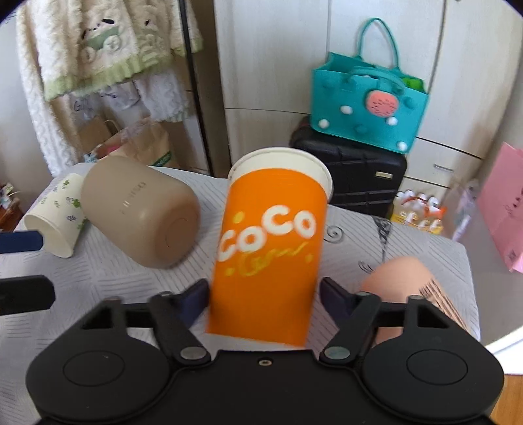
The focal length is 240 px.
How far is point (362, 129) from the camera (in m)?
0.56
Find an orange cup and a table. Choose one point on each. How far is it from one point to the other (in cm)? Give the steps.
Orange cup: at (268, 248), depth ≈ 13.0 cm
Table: at (409, 239), depth ≈ 21.4 cm
Difference across the image ≈ 14.4 cm
Depth difference = 21.4 - 13.0 = 8.4 cm
Total distance = √(difference across the image² + depth difference²) = √(14.4² + 8.4²) = 16.7 cm
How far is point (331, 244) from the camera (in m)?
0.21
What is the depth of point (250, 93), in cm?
73.5
